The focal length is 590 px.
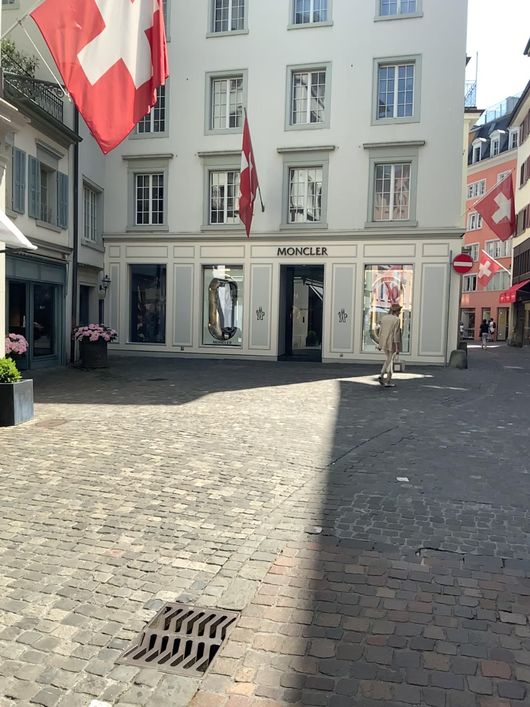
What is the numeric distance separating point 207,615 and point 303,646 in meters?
0.51

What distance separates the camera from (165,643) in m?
2.56

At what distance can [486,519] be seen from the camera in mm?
3934

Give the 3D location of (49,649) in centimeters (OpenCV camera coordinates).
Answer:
(-89, 123, 244)

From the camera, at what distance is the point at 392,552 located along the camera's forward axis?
3.45m

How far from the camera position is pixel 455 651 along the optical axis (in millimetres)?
2420

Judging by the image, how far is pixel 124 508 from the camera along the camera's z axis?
4.12m

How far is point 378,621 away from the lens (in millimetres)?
2670

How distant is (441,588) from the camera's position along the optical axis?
299 cm

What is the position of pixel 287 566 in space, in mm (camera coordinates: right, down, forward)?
(116, 1187, 3264)

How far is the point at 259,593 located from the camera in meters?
2.96

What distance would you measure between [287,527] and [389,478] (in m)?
1.42

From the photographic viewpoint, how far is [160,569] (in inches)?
127

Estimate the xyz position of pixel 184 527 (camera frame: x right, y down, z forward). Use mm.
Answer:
(-524, 1136, 3811)
